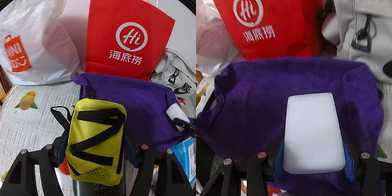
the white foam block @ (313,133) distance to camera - 10.0 centimeters
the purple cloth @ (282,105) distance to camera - 20.9 centimeters
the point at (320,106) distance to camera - 11.7 centimeters
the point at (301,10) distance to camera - 15.9 centimeters
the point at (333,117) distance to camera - 10.7 centimeters
